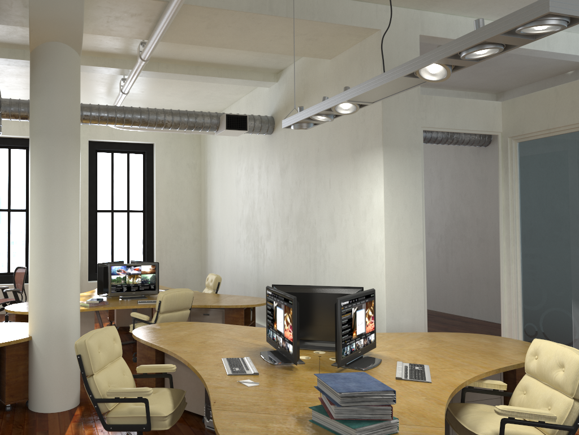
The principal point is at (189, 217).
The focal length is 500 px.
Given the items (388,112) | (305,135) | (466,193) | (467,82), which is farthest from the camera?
(466,193)

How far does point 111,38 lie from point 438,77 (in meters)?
4.63

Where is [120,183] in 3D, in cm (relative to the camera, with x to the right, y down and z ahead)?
(-274, -136, 2000)

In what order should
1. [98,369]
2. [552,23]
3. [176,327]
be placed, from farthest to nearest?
[176,327] → [98,369] → [552,23]

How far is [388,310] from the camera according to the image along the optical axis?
578cm

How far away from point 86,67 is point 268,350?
5221mm

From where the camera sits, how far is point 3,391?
197 inches

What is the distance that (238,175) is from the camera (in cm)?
1010

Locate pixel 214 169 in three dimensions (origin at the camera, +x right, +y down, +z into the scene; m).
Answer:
(0.58, -1.09, 11.49)

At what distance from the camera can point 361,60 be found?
6231 mm

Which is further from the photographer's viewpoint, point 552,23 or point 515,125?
point 515,125

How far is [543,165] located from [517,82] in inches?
158

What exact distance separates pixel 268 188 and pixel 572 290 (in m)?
4.49

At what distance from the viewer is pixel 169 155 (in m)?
12.3

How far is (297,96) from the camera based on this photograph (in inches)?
306

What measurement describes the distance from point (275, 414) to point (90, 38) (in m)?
5.69

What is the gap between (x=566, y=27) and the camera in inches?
108

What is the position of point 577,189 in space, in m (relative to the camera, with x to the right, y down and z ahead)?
(4.27, -0.31, 5.52)

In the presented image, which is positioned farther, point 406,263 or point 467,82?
point 467,82

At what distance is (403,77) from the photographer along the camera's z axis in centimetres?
362

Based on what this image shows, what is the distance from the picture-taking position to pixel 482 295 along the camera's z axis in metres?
10.0

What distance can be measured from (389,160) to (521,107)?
6.03ft
